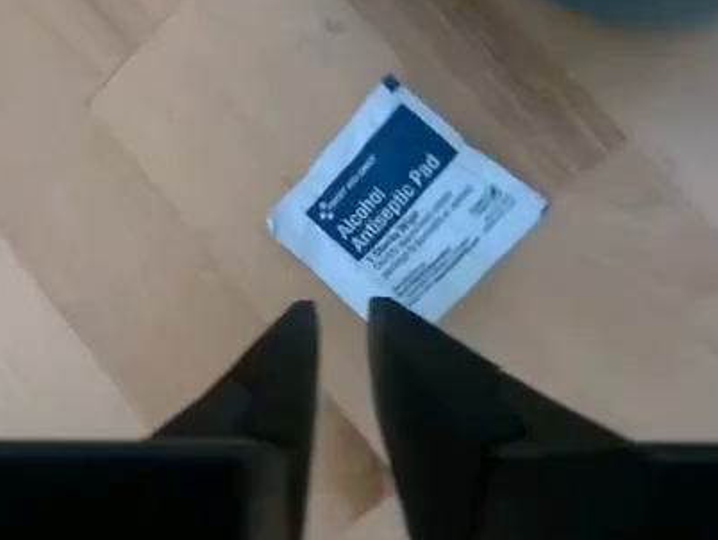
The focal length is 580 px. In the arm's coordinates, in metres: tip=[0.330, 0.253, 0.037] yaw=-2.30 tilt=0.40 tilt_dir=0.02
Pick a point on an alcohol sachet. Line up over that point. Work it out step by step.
Alcohol sachet: pixel (408, 202)
Going straight down, the gripper lands at: (363, 290)
Error right in the image ≈ 0.010 m
Error up in the image ≈ 0.021 m
Image right, in the arm's axes = (cos(yaw), sin(yaw)) = (cos(-2.30), sin(-2.30)) = (-0.666, -0.746)
Image up, in the arm's axes = (-sin(yaw), cos(yaw)) = (0.746, -0.666)
Move = error right × image right + error up × image up = 0.010 × (-0.666, -0.746) + 0.021 × (0.746, -0.666) = (0.009, -0.021) m
New position = tip + move = (0.330, 0.253) + (0.009, -0.021) = (0.339, 0.232) m
Length of the move = √(0.009² + (-0.021)²) = 0.023 m
Already lined up (within 0.02 m)? 0.023 ≥ 0.02, so no
